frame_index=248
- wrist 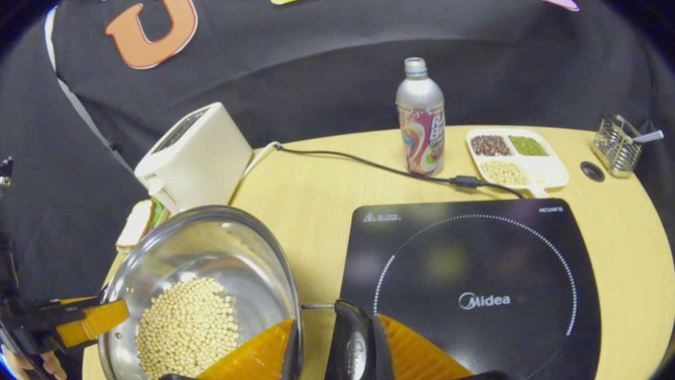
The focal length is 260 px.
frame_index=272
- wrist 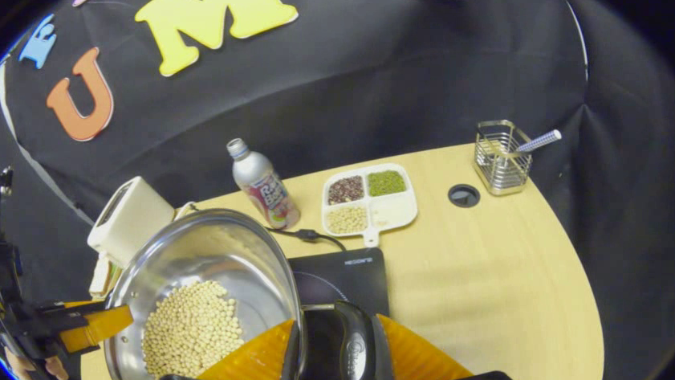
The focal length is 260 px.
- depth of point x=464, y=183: 41.6 centimetres
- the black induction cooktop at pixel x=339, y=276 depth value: 29.9 centimetres
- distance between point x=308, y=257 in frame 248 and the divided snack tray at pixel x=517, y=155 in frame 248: 38.1 centimetres
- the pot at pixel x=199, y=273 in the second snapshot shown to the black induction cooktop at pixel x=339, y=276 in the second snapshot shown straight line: 16.6 centimetres
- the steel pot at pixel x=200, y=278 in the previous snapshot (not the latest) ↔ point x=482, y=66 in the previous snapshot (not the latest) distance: 68.1 centimetres
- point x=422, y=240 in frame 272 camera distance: 35.2 centimetres
